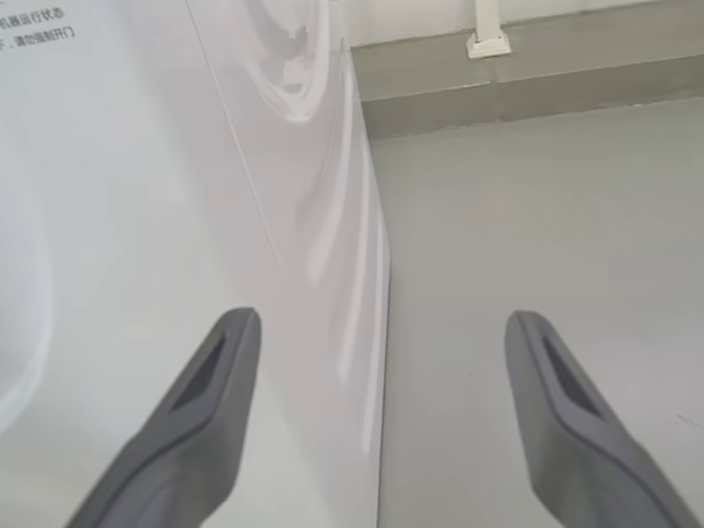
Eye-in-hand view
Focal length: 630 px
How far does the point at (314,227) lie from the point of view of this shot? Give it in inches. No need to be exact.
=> approx. 16 inches
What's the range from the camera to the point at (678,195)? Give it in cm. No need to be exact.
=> approx. 81 centimeters
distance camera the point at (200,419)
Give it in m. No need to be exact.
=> approx. 0.08 meters
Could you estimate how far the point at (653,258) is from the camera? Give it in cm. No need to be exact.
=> approx. 73 centimeters
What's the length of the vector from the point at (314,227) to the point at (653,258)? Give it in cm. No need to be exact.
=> approx. 49 centimeters
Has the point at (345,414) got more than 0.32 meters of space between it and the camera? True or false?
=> true
